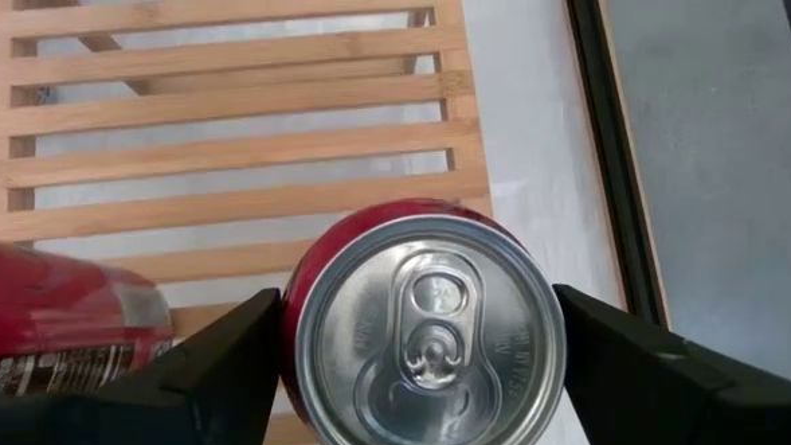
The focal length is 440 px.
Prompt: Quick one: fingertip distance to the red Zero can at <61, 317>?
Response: 10.1 cm in a straight line.

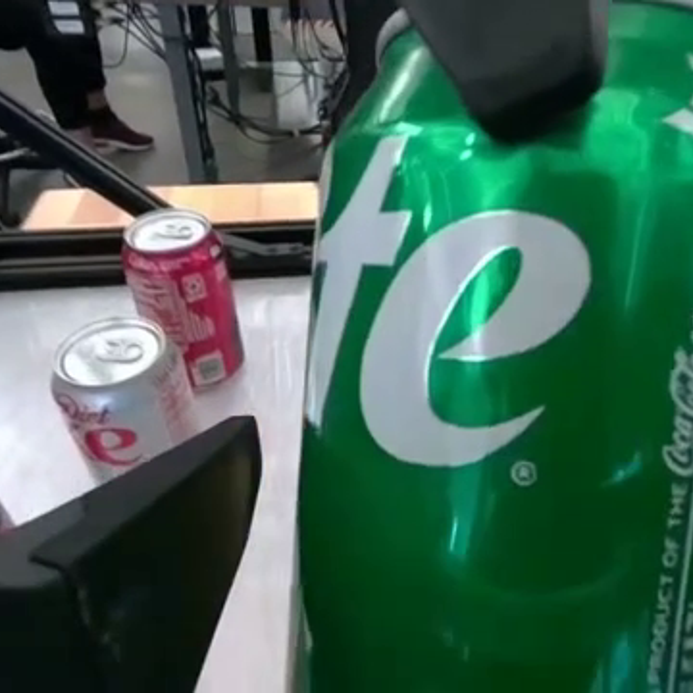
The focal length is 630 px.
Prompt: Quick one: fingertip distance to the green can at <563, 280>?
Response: 5.1 cm in a straight line.

